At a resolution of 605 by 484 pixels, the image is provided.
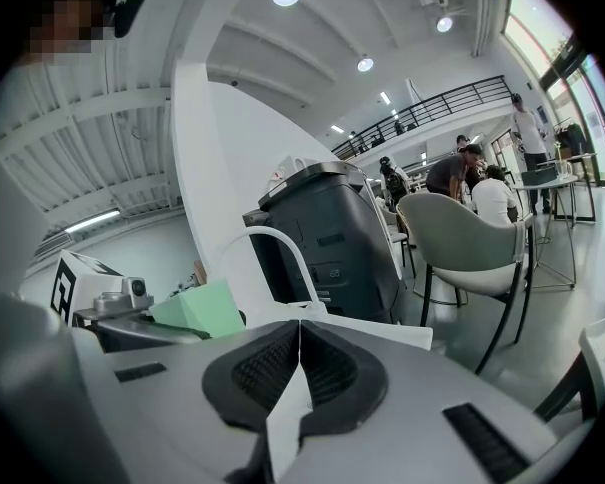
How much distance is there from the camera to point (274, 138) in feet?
7.066

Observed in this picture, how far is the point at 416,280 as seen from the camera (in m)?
1.204

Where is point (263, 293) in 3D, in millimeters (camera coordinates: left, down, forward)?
(202, 268, 743)

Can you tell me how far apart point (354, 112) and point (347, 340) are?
6.937 m

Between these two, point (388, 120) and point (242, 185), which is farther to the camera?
point (388, 120)

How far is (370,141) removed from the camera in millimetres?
4800

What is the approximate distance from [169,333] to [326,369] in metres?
0.094

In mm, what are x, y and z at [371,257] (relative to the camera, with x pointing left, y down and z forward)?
(-304, 68, 630)

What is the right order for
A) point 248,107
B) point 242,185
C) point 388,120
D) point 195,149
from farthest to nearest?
point 388,120, point 248,107, point 242,185, point 195,149

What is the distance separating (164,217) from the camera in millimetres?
2675

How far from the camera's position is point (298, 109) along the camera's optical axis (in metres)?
4.322

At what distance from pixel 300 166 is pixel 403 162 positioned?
17.367ft

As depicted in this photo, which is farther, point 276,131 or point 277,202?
point 276,131

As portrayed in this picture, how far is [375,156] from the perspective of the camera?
4.650 meters

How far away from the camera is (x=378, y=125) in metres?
4.370

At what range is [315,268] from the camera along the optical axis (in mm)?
736

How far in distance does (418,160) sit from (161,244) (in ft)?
28.233

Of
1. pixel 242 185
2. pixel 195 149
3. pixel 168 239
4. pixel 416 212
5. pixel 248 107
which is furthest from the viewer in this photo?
pixel 168 239

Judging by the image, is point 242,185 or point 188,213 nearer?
point 188,213

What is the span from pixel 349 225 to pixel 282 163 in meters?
1.934

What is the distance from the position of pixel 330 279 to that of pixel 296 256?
421 mm

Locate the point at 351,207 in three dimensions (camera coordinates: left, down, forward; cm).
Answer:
(-20.6, -14.6, 61.2)

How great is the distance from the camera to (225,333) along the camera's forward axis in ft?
0.292
